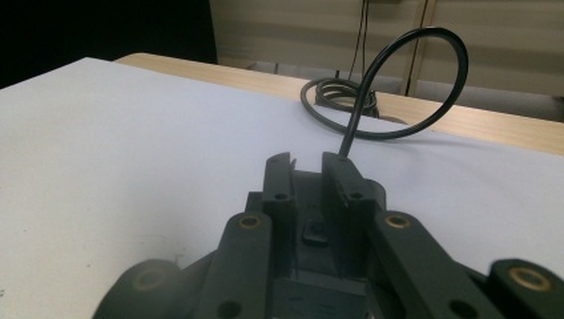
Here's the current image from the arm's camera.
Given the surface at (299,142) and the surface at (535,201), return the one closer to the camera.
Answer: the surface at (535,201)
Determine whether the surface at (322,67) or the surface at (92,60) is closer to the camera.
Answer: the surface at (92,60)
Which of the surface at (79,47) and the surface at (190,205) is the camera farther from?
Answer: the surface at (79,47)
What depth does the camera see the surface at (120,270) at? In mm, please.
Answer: around 187 mm
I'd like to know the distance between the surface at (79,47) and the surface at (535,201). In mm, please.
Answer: around 1012 mm
